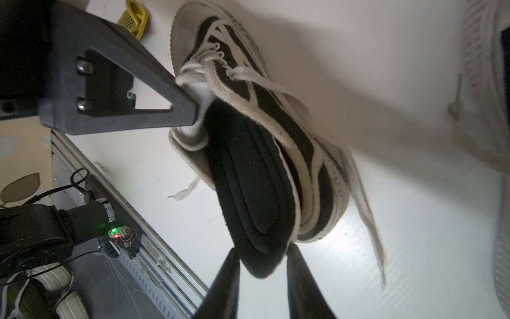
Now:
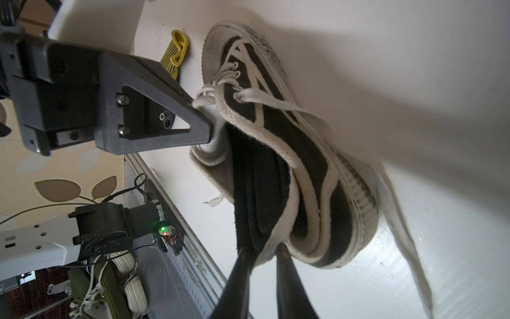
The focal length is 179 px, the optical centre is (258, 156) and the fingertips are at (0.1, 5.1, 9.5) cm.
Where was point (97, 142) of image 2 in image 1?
[43, 118]
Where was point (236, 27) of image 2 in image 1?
[213, 7]
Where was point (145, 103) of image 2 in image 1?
[112, 75]
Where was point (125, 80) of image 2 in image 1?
[90, 42]
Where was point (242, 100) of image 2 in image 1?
[235, 77]
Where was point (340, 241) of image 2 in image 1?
[324, 214]
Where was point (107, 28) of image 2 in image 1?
out of view
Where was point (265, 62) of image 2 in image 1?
[247, 47]
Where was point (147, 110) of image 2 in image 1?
[114, 83]
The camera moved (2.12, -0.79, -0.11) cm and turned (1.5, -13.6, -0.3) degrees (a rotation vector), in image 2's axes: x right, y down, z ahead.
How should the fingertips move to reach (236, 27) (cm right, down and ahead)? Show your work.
Same point in image 1: (213, 7)
Lens distortion: small
With the camera's turn undone = (213, 7) rotated by (-1.5, 13.6, 0.3) degrees = (258, 19)
Shift in x = 258 - 236 = 22 px
Pixels from centre = 258 - 258 = 0 px
Depth = (focal length × move right - pixels from centre × move ahead) / shift = (179 × 2.12 - 0 × (-0.11)) / 22 = (379.48 - 0) / 22 = 379.48 / 22 = 17.2 cm
Right of the camera ≈ -2.1 cm
Down from the camera ≈ -11.6 cm
From the fingertips = (right, down, depth) - fingertips = (-2.1, -11.6, 17.2) - (0.1, 5.1, 9.5) = (-2.2, -16.7, 7.7) cm
Would the fingertips close on that exact spot? no
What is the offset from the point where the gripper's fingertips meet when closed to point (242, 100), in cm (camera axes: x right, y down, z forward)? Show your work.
Same point in image 1: (235, 77)
Lens distortion: small
With the camera's turn undone = (235, 77) rotated by (-1.5, 13.6, 0.3) degrees = (278, 83)
Shift in x = 278 - 242 = 36 px
Pixels from centre = 278 - 258 = 20 px
Depth = (focal length × move right - pixels from centre × move ahead) / shift = (179 × 2.12 - 20 × (-0.11)) / 36 = (379.48 - (-2.2)) / 36 = 381.68 / 36 = 10.6 cm
Right of the camera ≈ -1.0 cm
Down from the camera ≈ -3.1 cm
From the fingertips = (right, down, depth) - fingertips = (-1.0, -3.1, 10.6) - (0.1, 5.1, 9.5) = (-1.1, -8.2, 1.1) cm
Would the fingertips close on that exact spot? no
